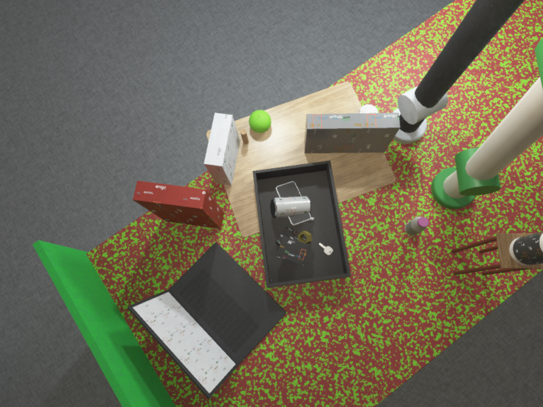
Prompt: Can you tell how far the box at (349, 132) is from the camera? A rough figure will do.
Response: Around 118 cm

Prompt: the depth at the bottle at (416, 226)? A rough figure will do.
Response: Around 117 cm

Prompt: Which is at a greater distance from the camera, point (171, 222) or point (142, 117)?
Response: Point (142, 117)

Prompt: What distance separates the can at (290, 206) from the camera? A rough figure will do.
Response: Around 121 cm

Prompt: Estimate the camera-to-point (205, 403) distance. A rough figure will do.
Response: Around 116 cm

